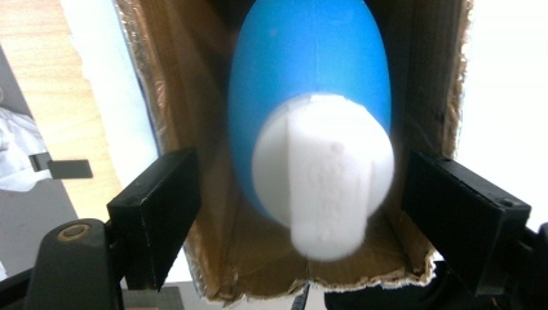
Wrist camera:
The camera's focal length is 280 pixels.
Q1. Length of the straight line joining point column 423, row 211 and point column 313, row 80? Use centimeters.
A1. 5.2 cm

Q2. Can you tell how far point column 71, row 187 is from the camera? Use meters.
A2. 0.315 m

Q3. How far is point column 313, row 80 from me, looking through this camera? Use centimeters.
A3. 8.1 cm

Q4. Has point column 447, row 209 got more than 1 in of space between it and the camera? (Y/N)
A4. Y

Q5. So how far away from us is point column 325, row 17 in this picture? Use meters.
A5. 0.081 m

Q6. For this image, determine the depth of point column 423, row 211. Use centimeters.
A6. 8.5 cm

